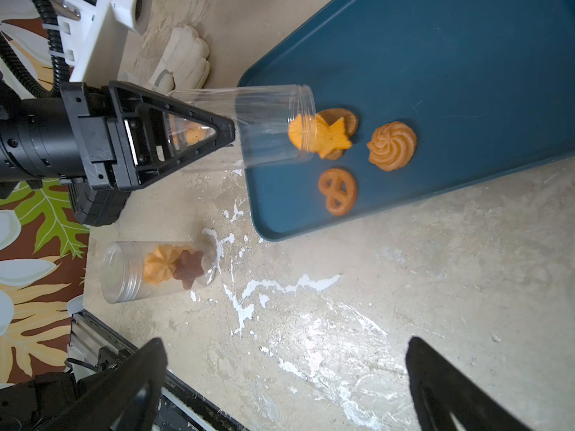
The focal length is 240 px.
If a caption for this image read 'the white glove seen at [183, 59] is on the right, the swirl cookie seen at [392, 144] is on the left', would the caption contain an error?
A. no B. yes
Answer:
B
If a strip of tape covers one side edge of the picture far enough to hide the swirl cookie seen at [392, 144] but not the white glove seen at [183, 59], which edge is it on: left or right?
A. right B. left
Answer:
A
To hold on to the part of the blue tray seen at [463, 74] with a single half-width crop, which side should I cut away, right or left?
A. left B. right
Answer:
A
